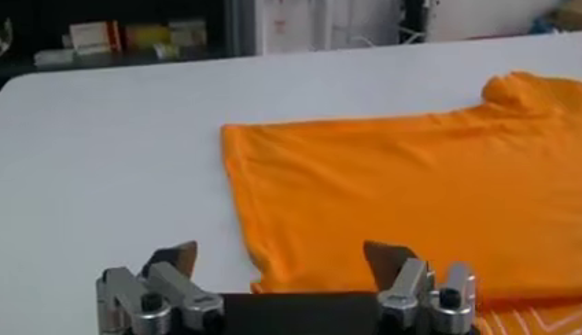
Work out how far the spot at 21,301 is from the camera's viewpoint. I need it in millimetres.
Maybe 288 millimetres.
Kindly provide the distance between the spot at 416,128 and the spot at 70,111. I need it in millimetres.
It's about 400 millimetres.
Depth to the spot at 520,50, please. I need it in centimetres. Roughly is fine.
I'd say 73 centimetres.
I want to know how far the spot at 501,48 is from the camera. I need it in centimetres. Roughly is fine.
74 centimetres or so.
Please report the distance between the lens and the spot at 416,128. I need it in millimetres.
Around 501 millimetres.
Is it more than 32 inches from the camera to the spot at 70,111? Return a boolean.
false
